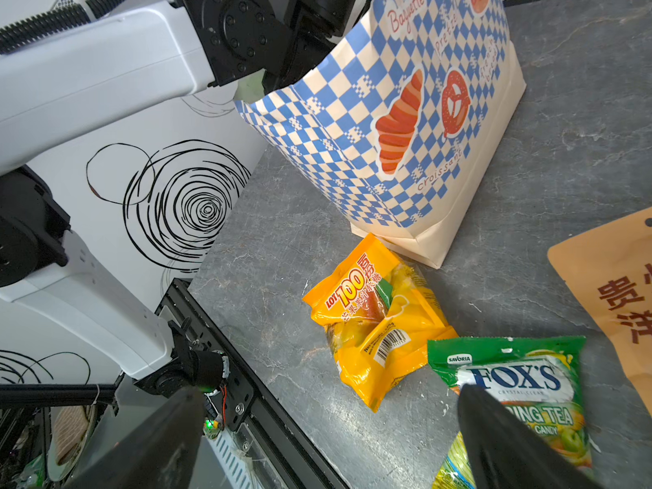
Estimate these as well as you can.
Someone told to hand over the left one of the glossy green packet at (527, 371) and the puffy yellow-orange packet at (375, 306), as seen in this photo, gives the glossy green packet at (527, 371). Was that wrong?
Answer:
Yes
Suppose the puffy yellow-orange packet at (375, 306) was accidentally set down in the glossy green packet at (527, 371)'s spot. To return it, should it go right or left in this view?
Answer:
Left
